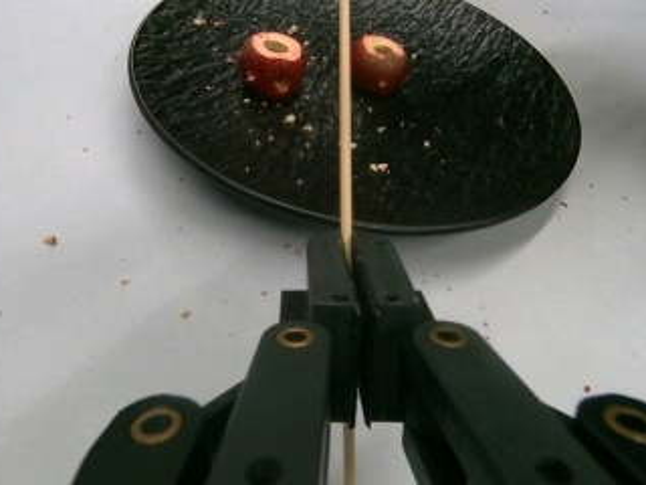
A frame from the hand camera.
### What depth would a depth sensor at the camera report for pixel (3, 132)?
Depth: 6.9 inches.

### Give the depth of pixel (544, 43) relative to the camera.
About 11.8 inches.

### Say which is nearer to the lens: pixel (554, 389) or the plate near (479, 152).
Pixel (554, 389) is closer.

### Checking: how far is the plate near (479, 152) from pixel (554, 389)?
Estimated: 4.0 inches.

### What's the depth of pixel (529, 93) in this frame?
It's roughly 8.8 inches from the lens.

